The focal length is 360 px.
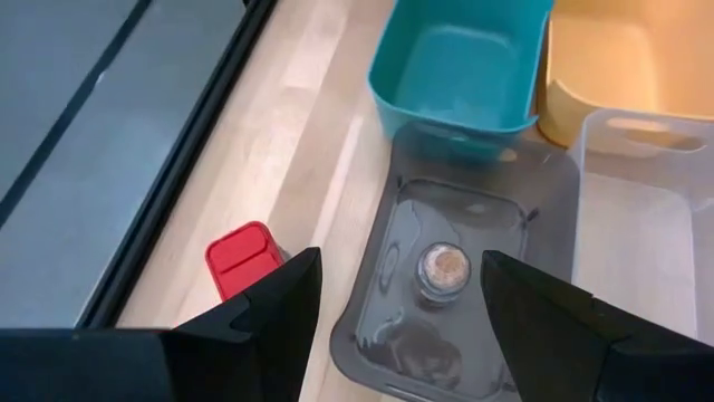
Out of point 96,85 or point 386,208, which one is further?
point 96,85

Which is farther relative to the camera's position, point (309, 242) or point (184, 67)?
point (184, 67)

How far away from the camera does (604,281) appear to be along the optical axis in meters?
0.305

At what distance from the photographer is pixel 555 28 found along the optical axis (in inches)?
16.48

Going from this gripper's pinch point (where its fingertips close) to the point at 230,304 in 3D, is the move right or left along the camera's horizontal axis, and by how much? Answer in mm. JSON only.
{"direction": "left", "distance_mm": 35}

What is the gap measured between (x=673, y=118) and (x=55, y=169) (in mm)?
1841

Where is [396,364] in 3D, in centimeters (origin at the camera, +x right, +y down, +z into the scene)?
(2.9, 13.0, 29.3)

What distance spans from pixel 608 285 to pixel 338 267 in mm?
232

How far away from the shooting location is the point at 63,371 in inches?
1.37

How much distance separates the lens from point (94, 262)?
125.1 cm

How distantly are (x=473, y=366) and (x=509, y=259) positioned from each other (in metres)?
0.230

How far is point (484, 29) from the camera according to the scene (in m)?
0.415

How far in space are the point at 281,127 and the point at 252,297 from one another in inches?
13.56

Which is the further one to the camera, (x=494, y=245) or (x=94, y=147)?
(x=94, y=147)

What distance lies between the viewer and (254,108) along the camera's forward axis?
0.407 meters

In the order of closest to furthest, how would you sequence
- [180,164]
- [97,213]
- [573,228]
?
[573,228], [180,164], [97,213]

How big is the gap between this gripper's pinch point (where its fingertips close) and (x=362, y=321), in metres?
0.215

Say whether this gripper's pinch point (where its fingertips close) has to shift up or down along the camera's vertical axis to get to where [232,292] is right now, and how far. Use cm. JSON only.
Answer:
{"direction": "down", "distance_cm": 4.0}

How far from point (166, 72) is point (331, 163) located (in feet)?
5.092

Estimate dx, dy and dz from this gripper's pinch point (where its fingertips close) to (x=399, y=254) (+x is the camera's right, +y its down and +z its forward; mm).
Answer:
(26, 26, 219)

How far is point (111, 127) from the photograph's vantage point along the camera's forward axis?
57.93 inches

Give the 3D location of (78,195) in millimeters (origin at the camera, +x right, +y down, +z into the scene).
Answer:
(-1068, -33, 1355)

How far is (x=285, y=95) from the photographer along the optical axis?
1.352ft

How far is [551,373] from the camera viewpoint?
0.236ft

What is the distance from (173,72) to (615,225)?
1.736m

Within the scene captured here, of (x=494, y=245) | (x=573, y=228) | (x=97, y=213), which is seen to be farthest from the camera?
(x=97, y=213)

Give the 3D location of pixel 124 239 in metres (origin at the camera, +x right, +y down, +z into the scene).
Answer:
(-0.219, 0.032, 0.333)
